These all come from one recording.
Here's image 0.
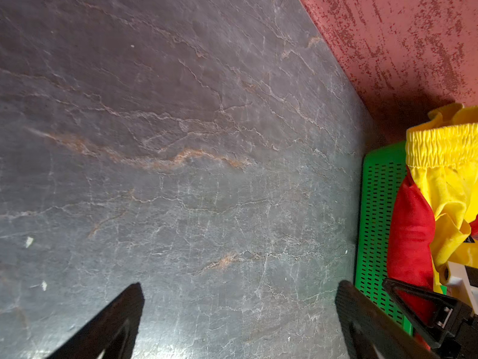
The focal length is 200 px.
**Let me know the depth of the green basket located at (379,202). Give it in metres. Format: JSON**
{"answer_m": 0.376}

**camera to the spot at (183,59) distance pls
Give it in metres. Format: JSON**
{"answer_m": 0.188}

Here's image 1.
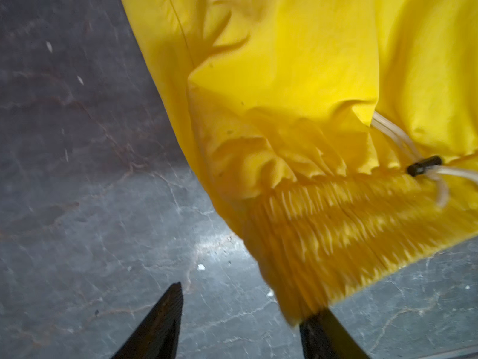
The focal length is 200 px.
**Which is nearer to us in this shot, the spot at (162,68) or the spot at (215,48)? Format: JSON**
{"answer": "spot at (215,48)"}

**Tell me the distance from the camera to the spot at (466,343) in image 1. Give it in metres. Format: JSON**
{"answer_m": 0.266}

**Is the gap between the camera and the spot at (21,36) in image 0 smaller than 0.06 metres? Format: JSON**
{"answer": false}

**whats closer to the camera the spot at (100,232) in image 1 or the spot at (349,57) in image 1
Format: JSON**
{"answer": "spot at (349,57) in image 1"}

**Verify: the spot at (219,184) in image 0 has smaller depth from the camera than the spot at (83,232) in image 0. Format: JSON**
{"answer": false}

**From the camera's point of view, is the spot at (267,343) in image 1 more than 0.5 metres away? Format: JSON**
{"answer": false}

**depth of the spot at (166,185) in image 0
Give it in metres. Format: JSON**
{"answer_m": 0.180}

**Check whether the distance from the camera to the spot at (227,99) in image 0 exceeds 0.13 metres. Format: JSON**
{"answer": true}

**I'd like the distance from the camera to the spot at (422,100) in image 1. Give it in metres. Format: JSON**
{"answer_m": 0.161}

